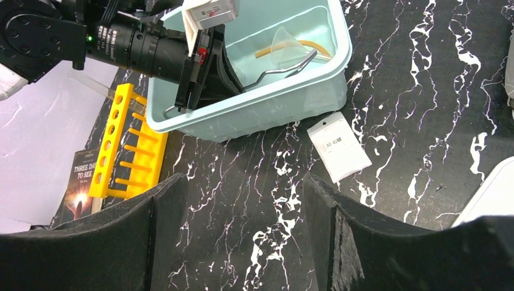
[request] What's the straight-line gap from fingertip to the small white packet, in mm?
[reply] roughly 265 mm
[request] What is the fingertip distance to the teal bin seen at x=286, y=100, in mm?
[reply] roughly 207 mm
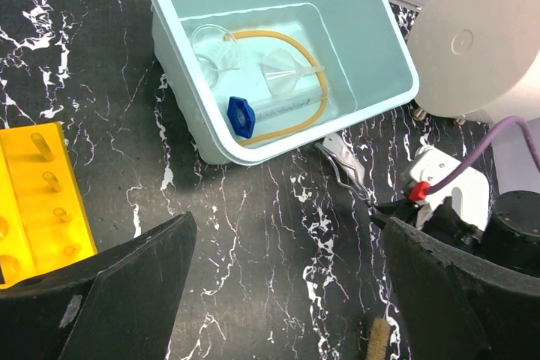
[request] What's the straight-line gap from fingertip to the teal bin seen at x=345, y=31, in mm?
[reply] roughly 405 mm
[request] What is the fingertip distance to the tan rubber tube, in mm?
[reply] roughly 406 mm
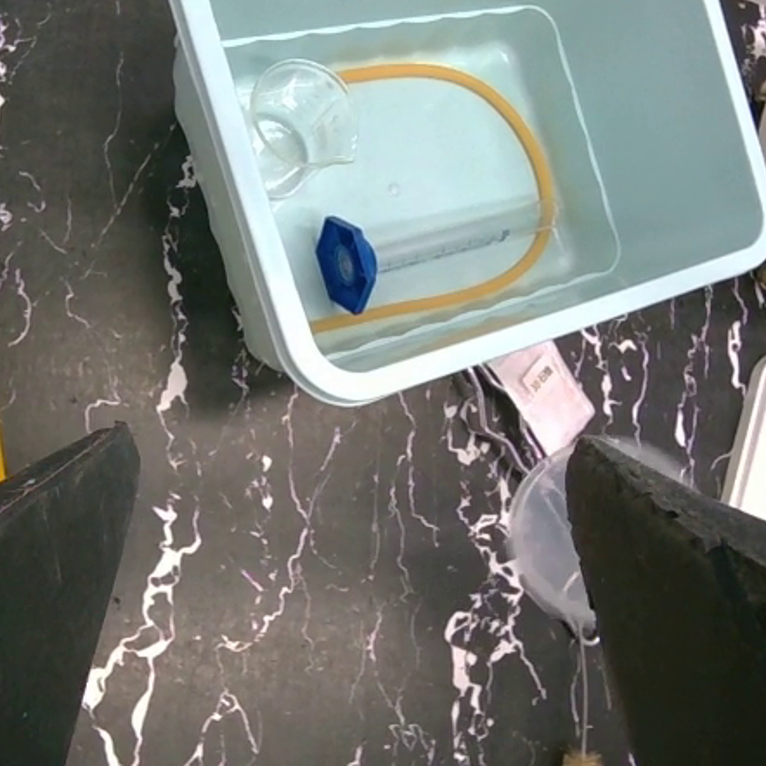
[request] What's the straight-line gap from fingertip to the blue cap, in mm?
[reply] roughly 288 mm
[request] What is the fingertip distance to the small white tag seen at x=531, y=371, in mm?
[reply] roughly 361 mm
